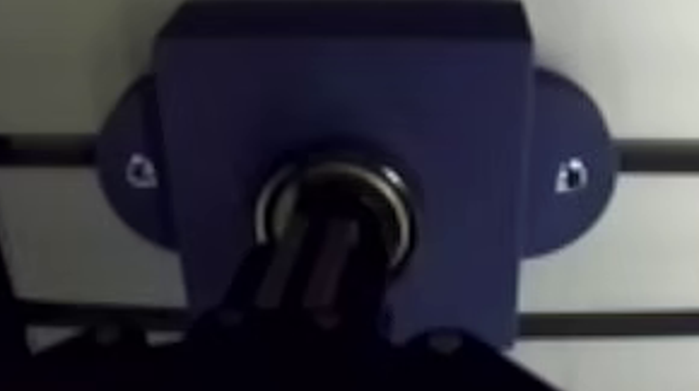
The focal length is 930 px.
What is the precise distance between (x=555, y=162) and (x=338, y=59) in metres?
0.056

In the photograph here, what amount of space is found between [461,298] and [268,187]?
5.0 cm

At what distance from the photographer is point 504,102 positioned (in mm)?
178

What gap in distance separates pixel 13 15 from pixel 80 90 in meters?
0.024

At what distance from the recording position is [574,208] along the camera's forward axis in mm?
205

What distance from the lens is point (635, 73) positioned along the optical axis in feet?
0.654

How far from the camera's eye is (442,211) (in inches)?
7.53

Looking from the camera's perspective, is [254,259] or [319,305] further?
[254,259]

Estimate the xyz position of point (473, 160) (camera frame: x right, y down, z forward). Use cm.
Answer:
(2.5, -0.7, 18.5)

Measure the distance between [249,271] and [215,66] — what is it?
0.139 feet

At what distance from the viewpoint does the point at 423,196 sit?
189 mm

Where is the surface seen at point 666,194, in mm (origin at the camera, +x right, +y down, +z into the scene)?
(76, 0, 214)

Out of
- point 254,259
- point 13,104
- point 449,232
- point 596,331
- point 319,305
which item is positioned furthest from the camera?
point 596,331

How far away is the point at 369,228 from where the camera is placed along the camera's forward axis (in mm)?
176

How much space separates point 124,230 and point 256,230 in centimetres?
5.1

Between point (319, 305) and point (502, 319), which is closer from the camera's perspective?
point (319, 305)

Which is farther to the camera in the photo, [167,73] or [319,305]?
[167,73]

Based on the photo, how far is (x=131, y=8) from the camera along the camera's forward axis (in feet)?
0.665

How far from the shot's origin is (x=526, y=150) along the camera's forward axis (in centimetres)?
18.3

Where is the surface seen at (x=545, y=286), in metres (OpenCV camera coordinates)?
(0.049, 0.023, 0.229)

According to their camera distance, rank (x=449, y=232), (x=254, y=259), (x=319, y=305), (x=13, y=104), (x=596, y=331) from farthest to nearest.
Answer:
(x=596, y=331), (x=13, y=104), (x=449, y=232), (x=254, y=259), (x=319, y=305)

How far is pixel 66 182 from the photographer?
0.226 m
